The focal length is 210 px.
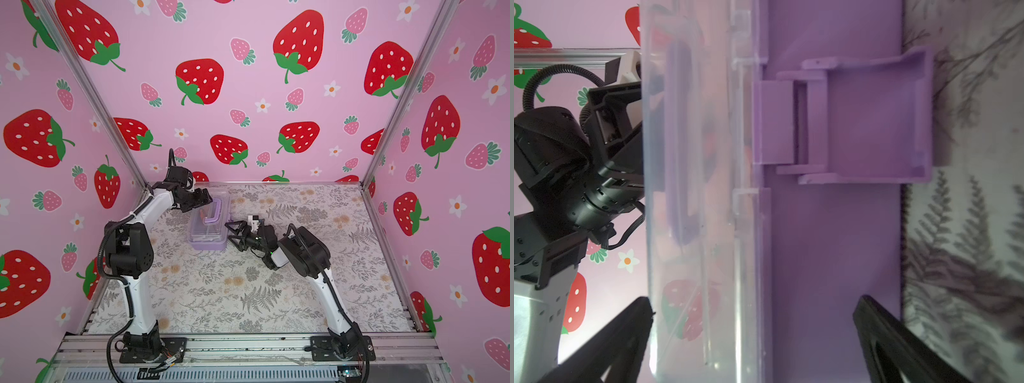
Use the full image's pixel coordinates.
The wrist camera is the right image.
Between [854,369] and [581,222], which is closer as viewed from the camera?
[854,369]

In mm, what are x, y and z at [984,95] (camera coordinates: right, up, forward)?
(67, 28, 72)

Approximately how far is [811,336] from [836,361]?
0.016 m

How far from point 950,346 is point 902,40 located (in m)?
0.119

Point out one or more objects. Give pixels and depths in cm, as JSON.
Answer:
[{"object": "purple latch", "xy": [868, 126], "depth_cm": 9.7}]

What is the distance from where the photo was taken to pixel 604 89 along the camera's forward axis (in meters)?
0.157

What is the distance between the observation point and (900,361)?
0.072m

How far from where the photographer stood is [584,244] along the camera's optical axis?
10.08 inches

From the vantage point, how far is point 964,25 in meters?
0.077

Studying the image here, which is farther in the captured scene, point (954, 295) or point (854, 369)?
point (854, 369)

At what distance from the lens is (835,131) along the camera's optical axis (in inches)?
3.83

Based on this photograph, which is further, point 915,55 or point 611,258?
point 611,258

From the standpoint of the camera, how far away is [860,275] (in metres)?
0.105

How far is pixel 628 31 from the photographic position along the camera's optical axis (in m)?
0.467

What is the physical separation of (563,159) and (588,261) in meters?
0.519

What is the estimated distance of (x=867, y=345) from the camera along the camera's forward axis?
0.091 metres

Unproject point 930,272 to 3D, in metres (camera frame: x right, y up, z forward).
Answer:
(0.065, -0.030, 0.092)

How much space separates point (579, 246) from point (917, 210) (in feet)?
1.105
